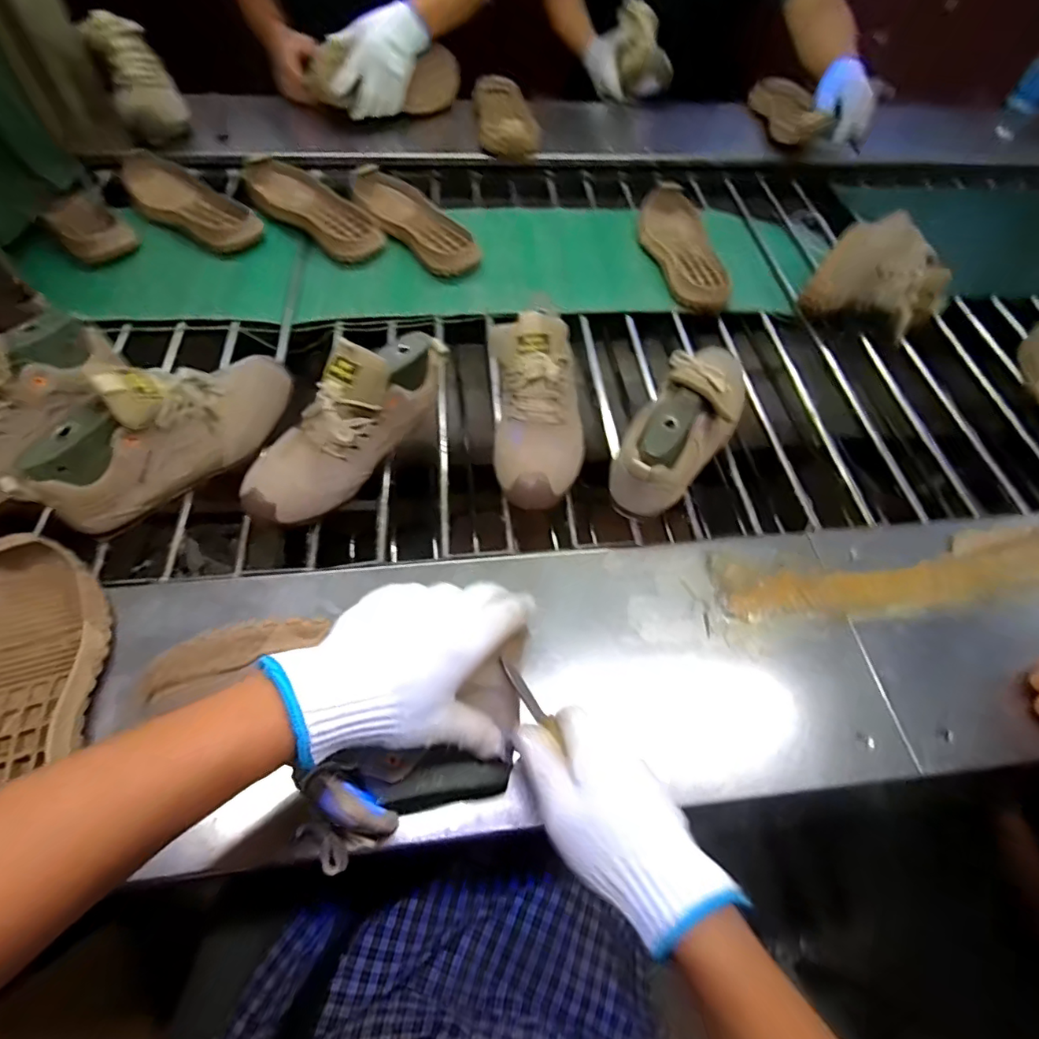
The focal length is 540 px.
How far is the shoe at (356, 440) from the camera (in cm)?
56.9
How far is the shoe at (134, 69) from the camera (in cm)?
90.4
